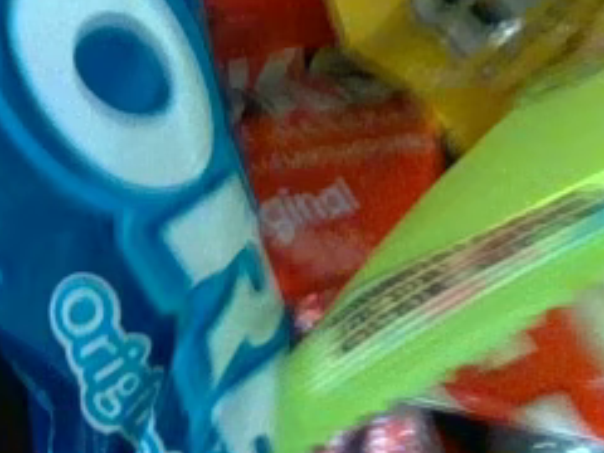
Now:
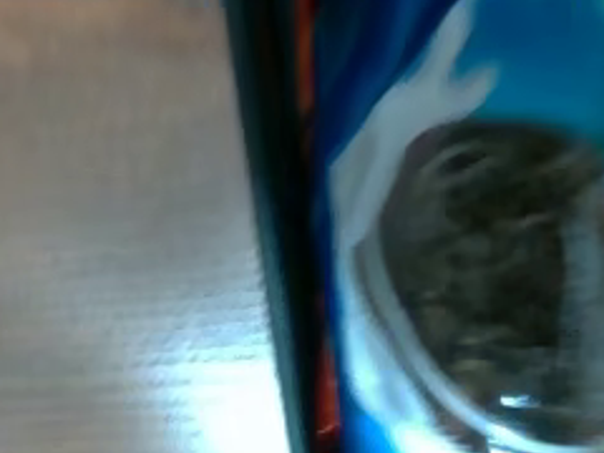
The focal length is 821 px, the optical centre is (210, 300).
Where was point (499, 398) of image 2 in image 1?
out of view
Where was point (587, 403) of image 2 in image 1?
out of view
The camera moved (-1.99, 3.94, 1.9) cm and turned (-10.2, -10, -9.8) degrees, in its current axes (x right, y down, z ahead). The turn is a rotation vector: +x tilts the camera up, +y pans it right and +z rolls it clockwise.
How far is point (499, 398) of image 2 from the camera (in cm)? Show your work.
Match in image 1: out of view, so can't triangulate
Depth ~ 9.6 cm
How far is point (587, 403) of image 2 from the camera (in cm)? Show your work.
Match in image 1: out of view, so can't triangulate
Depth ~ 9.5 cm
